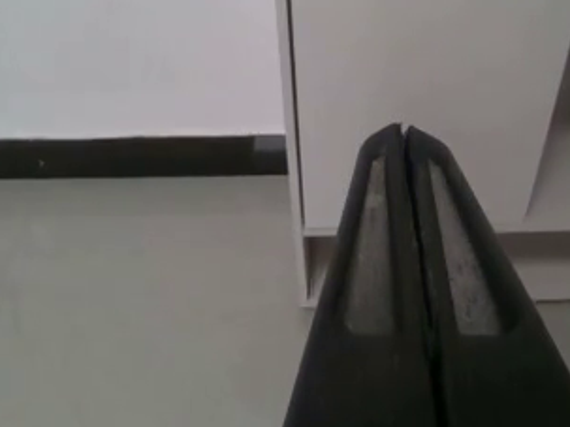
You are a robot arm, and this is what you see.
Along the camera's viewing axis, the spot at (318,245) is 31.8 inches out.
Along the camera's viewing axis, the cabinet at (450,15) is 21.3 inches out.
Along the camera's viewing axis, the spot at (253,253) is 36.0 inches out.
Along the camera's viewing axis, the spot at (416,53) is 22.3 inches out.
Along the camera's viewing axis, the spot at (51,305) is 34.5 inches out.
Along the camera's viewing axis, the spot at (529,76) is 22.9 inches out.
